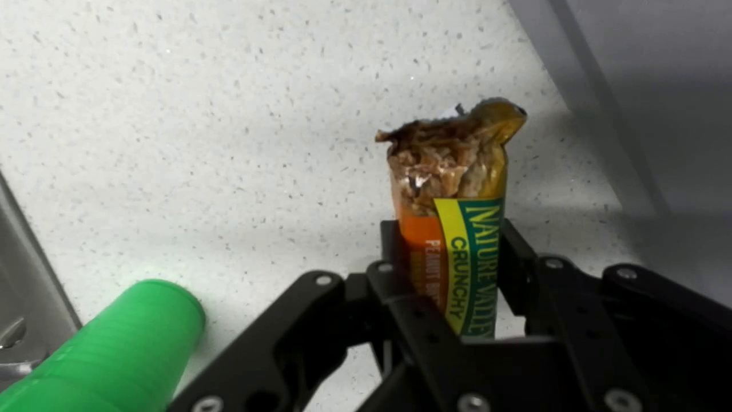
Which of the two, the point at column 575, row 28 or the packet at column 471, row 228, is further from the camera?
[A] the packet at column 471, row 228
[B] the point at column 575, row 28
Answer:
B
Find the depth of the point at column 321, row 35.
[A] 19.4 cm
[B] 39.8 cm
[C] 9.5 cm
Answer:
A
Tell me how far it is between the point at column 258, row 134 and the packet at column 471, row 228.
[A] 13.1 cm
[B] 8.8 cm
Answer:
A
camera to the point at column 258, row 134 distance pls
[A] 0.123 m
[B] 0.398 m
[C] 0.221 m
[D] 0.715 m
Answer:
C
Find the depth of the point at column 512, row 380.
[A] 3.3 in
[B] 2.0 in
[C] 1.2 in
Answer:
A
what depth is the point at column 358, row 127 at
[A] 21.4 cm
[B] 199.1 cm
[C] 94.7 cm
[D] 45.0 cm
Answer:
A
